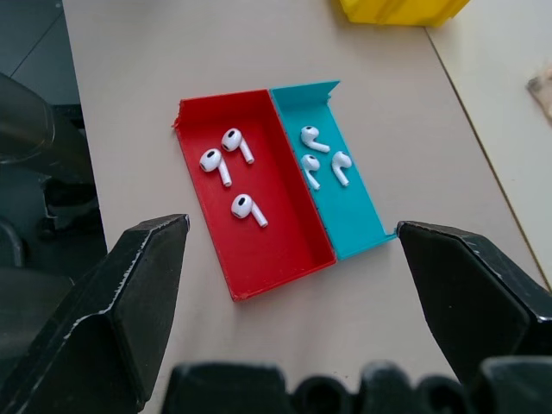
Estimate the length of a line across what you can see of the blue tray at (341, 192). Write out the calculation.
True span: about 15.1 cm
Opposite edges: (303, 85), (363, 251)
Span in the image = sqrt((363 - 303)^2 + (251 - 85)^2) = 177 px
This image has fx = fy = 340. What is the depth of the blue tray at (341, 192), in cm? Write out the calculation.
Distance from the camera = focal length * true span / span in the image = 340 * 15.1 / 177 = 29.0 cm
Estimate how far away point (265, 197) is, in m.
0.273
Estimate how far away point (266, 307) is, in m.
0.246
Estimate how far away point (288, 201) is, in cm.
27.8
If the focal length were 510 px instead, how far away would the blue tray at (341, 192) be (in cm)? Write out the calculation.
Distance from the camera = focal length * true span / span in the image = 510 * 15.1 / 177 = 43.5 cm
